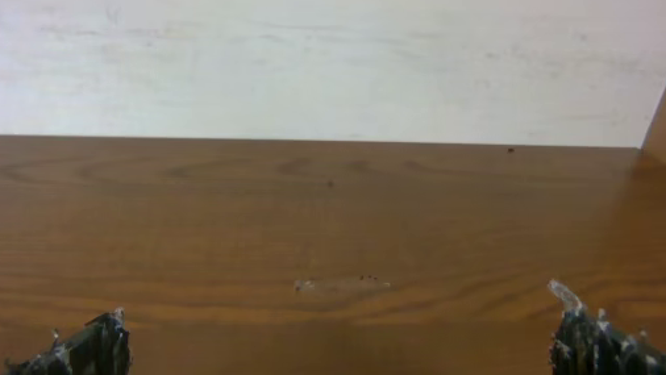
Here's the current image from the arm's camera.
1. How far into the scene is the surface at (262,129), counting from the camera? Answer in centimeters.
59 cm.
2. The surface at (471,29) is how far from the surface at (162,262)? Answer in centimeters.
47 cm.
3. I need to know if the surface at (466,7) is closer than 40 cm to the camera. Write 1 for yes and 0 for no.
0
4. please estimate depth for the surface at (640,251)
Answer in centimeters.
43 cm.
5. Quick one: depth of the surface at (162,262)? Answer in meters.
0.37 m.
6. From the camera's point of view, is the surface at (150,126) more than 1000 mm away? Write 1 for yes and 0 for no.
0
